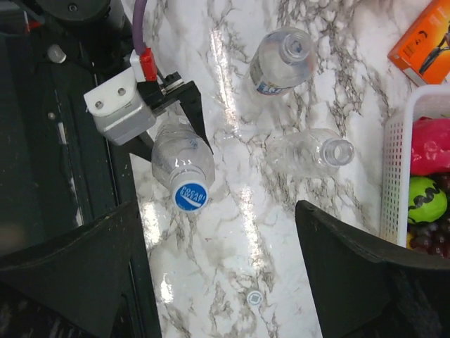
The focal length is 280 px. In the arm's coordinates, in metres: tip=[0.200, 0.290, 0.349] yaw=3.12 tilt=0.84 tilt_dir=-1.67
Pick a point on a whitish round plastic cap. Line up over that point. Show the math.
Whitish round plastic cap: pixel (188, 188)
Spot straight below the gripper: (211, 192)
Error right in the image ≈ -0.018 m
Error up in the image ≈ 0.004 m
Image right, in the arm's axes = (cos(yaw), sin(yaw)) = (cos(3.12), sin(3.12)) = (-1.000, 0.022)
Image up, in the arm's axes = (-sin(yaw), cos(yaw)) = (-0.022, -1.000)
Move = error right · image right + error up · image up = -0.018 · (-1.000, 0.022) + 0.004 · (-0.022, -1.000) = (0.018, -0.004) m
Target = tip + move = (0.200, 0.290) + (0.018, -0.004) = (0.218, 0.286) m
Length of the move = √(0.018² + (-0.004)²) = 0.018 m
Lined up before moving (within 0.02 m)? 0.018 < 0.02, so yes
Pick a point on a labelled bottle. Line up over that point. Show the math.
Labelled bottle: pixel (283, 61)
Spot straight below the gripper: (211, 192)
Error right in the image ≈ 0.087 m
Error up in the image ≈ 0.137 m
Image right, in the arm's axes = (cos(yaw), sin(yaw)) = (cos(3.12), sin(3.12)) = (-1.000, 0.022)
Image up, in the arm's axes = (-sin(yaw), cos(yaw)) = (-0.022, -1.000)
Move = error right · image right + error up · image up = 0.087 · (-1.000, 0.022) + 0.137 · (-0.022, -1.000) = (-0.090, -0.135) m
Target = tip + move = (0.200, 0.290) + (-0.090, -0.135) = (0.110, 0.155) m
Length of the move = √((-0.090)² + (-0.135)²) = 0.162 m
Lined up before moving (within 0.02 m)? 0.162 ≥ 0.02, so no
